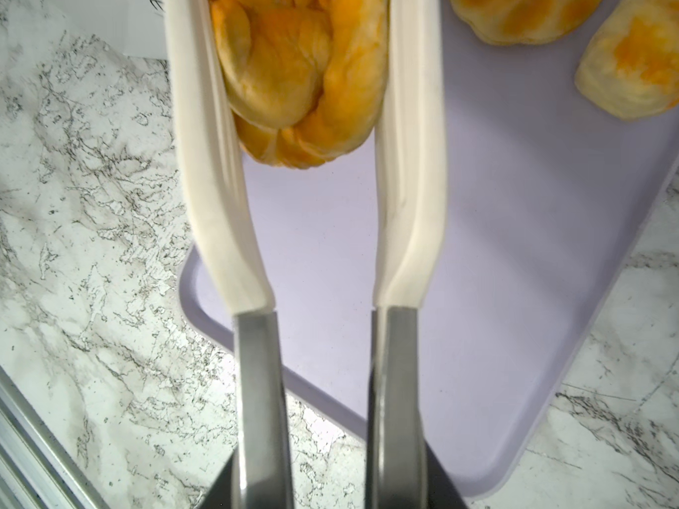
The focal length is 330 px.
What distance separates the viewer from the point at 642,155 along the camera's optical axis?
212 mm

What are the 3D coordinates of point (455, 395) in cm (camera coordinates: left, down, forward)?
(-8.0, 9.1, 23.4)

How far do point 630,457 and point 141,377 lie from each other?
1.181ft

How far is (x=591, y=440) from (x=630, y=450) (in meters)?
0.023

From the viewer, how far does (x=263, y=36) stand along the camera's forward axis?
7.8cm

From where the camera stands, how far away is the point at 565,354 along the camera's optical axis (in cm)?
21.8

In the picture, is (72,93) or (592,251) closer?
(592,251)

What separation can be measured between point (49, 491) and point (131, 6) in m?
0.382

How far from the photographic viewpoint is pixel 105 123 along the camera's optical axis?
289 mm

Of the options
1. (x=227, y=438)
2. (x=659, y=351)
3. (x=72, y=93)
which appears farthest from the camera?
(x=72, y=93)

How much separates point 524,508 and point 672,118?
255 mm

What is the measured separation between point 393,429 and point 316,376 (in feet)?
0.656

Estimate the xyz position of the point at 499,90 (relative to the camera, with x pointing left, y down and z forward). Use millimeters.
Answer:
(-110, -106, 227)

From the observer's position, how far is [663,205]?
0.214 metres

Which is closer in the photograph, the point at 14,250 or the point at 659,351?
the point at 659,351

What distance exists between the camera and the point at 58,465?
298 millimetres

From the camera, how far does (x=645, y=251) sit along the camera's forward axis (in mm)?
216

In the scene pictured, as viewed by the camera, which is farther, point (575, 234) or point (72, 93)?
point (72, 93)

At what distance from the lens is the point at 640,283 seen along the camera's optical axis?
217 mm

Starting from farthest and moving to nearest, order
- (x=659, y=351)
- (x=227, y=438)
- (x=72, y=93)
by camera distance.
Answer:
(x=72, y=93) > (x=227, y=438) > (x=659, y=351)

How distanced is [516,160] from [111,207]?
32.6cm

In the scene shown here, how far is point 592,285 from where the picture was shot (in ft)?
0.714

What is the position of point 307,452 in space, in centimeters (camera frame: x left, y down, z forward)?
(2.5, 14.0, 25.7)
